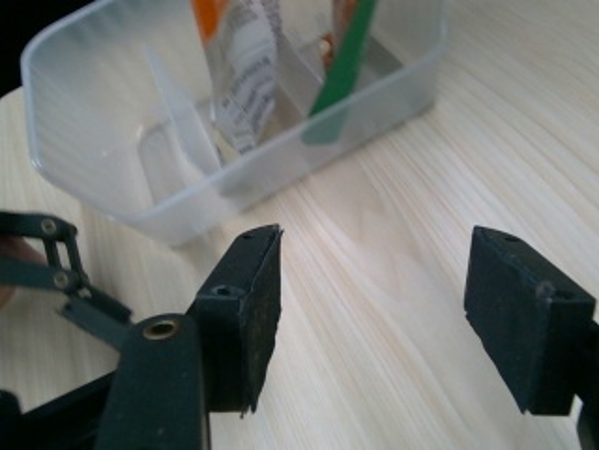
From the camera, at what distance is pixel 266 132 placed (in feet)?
0.972

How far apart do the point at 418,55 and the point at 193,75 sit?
0.172 metres

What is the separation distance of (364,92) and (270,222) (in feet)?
0.325

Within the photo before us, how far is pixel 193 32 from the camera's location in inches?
11.91

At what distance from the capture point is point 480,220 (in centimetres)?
22.4

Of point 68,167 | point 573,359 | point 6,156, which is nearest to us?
point 573,359

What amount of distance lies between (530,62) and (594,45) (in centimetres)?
4.3

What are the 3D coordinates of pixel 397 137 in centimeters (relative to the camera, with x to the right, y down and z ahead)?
(6.7, -5.9, 27.0)

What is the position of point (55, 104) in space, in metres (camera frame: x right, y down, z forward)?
(-0.148, -0.074, 0.261)

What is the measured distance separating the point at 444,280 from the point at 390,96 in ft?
0.367

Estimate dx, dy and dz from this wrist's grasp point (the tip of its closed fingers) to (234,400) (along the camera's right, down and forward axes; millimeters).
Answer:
(-30, 25, -36)

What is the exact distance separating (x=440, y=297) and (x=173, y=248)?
174mm

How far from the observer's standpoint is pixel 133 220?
0.758 ft

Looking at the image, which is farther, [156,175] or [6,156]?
[6,156]

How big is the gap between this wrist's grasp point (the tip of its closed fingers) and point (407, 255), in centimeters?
12.5

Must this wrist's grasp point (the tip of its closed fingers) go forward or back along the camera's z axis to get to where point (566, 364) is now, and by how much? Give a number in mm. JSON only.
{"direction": "back", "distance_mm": 43}

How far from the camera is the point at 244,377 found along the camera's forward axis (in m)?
0.073

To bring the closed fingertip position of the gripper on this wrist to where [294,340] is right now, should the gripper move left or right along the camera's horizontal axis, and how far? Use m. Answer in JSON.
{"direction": "left", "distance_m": 0.021}

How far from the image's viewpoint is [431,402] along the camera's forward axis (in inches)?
7.43

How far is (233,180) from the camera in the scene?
23.7 cm

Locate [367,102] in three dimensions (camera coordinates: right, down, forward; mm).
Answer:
(40, -71, 233)

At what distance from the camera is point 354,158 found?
10.69 inches

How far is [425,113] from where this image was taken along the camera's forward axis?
0.894 feet

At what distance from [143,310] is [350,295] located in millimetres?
132

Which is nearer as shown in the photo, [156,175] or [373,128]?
[373,128]

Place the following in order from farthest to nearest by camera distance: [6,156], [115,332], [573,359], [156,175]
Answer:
[6,156], [156,175], [115,332], [573,359]

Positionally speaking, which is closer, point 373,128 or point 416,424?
point 416,424
